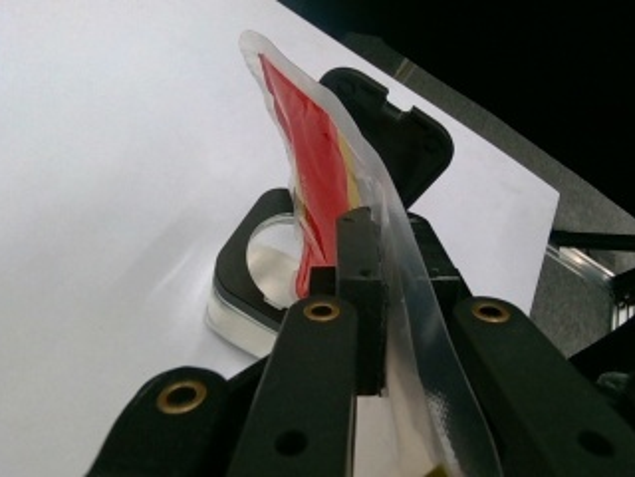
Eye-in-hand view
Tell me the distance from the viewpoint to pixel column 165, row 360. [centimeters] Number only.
26
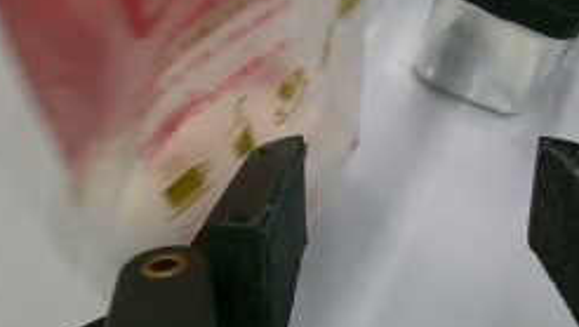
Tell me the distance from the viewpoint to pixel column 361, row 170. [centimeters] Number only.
26
